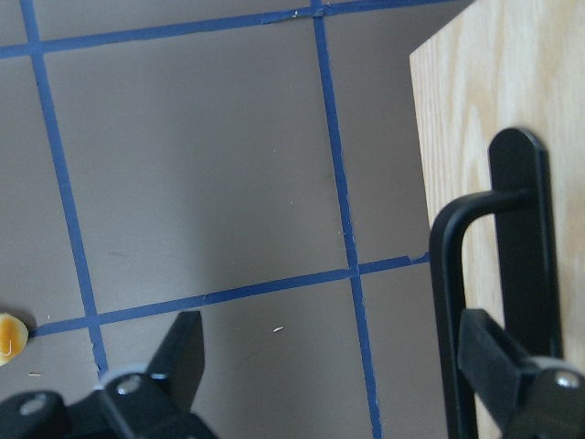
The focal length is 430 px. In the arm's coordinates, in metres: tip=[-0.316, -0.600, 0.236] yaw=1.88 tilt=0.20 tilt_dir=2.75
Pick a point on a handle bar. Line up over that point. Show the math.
Handle bar: at (448, 302)
Going straight down, the gripper lands at: (285, 247)
Gap right in the picture ~ 0.043 m
Gap up in the picture ~ 0.007 m, after correcting for the viewing angle (in raw pixels, the point is below the landing spot)
Picture right, in the arm's axes = (cos(yaw), sin(yaw)) = (cos(1.88), sin(1.88)) = (-0.304, 0.953)
Picture up, in the arm's axes = (-sin(yaw), cos(yaw)) = (-0.953, -0.304)
Move = gap right * picture right + gap up * picture up = 0.043 * (-0.304, 0.953) + 0.007 * (-0.953, -0.304) = (-0.020, 0.039) m
Target = tip + move = (-0.316, -0.600) + (-0.020, 0.039) = (-0.336, -0.561) m
Distance to move = sqrt((-0.020)**2 + 0.039**2) = 0.044 m
Lined up already (within 0.02 m)? 0.044 >= 0.02, so no
